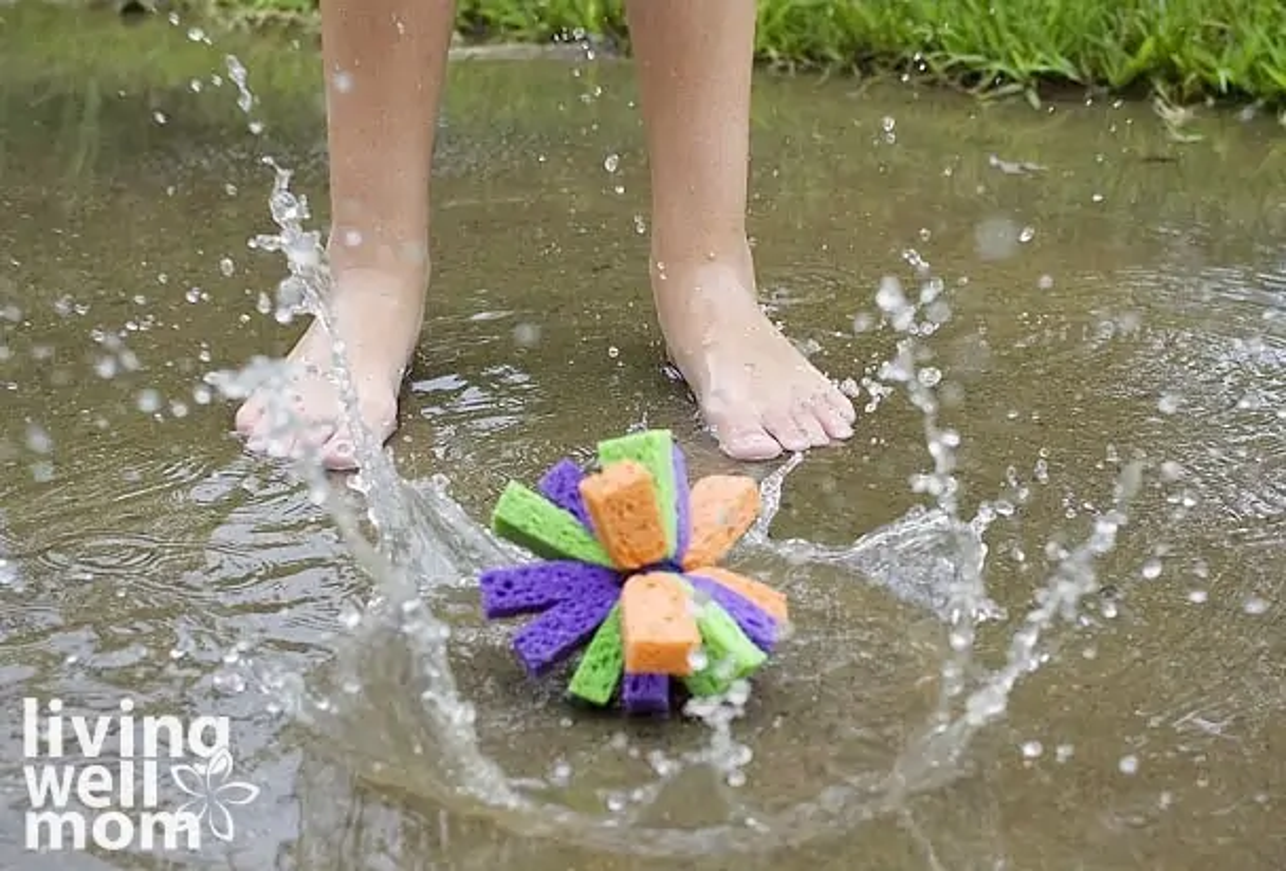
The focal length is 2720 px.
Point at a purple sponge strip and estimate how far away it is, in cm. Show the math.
Pixel: (538, 586)
Opposite edges: (483, 597), (612, 571)
Apparent size = sqrt((612 - 483)^2 + (597 - 571)^2) = 132 px
True size ≈ 4.9 cm
Depth = focal length * true size / apparent size = 2720 * 4.9 / 132 = 101.0 cm
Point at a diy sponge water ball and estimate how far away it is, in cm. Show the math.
Pixel: (633, 576)
Opposite edges: (500, 497), (766, 656)
Apparent size = sqrt((766 - 500)^2 + (656 - 497)^2) = 310 px
True size ≈ 11.5 cm
Depth = focal length * true size / apparent size = 2720 * 11.5 / 310 = 100.9 cm
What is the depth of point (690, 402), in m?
1.338
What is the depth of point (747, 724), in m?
0.999
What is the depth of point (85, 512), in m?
1.171
